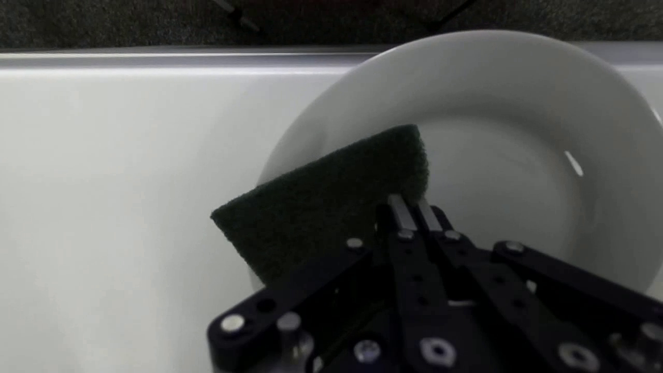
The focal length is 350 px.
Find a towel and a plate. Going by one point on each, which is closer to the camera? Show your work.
Towel: at (320, 202), depth ≈ 16.9 cm
Plate: at (507, 176), depth ≈ 20.3 cm
Depths: 16.9 < 20.3
Closer to the camera: towel
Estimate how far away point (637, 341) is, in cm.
8.7
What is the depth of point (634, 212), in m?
0.185
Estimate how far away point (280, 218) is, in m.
0.167
